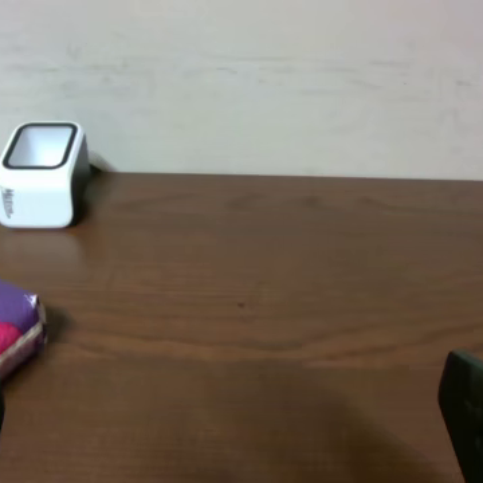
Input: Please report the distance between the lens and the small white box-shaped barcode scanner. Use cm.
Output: 46 centimetres
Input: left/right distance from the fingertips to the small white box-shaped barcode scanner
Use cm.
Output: 18 centimetres to the left
